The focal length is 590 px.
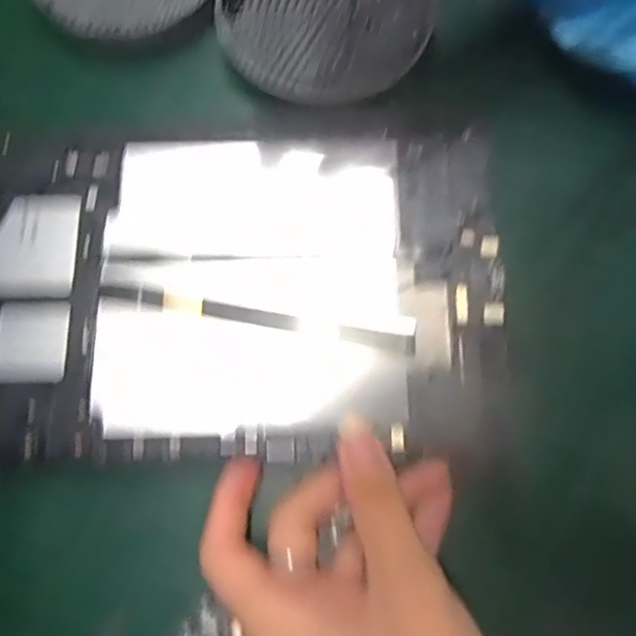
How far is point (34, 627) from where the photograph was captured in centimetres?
43.3

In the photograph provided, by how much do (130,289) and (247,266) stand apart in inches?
2.15

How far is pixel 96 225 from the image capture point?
0.913 ft

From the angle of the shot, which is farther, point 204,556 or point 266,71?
point 266,71

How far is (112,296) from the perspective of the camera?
270 mm

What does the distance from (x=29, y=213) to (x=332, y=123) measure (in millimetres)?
153

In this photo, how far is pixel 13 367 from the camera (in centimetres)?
26.5

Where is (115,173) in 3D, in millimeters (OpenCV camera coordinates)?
(-98, -70, 284)

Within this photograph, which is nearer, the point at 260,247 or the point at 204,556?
the point at 204,556

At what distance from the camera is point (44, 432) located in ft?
0.848

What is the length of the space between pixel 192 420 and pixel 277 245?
86 mm

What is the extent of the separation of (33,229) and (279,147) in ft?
0.404

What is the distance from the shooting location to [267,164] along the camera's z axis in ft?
0.935

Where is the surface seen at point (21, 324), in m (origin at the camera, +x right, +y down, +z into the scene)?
(-0.134, 0.003, 0.270)

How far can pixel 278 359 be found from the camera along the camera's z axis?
0.260m

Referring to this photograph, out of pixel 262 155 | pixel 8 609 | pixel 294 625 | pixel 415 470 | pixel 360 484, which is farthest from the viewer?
pixel 8 609

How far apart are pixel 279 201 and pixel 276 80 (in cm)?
6.7

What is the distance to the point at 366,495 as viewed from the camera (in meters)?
0.226

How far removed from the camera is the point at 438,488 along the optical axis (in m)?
0.257

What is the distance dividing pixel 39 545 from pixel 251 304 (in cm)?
33.5

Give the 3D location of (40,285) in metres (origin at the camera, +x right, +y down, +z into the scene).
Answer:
(-0.128, -0.015, 0.275)

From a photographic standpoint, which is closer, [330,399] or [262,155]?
[330,399]

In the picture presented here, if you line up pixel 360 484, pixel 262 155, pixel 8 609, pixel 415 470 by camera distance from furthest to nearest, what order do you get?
pixel 8 609 → pixel 262 155 → pixel 415 470 → pixel 360 484
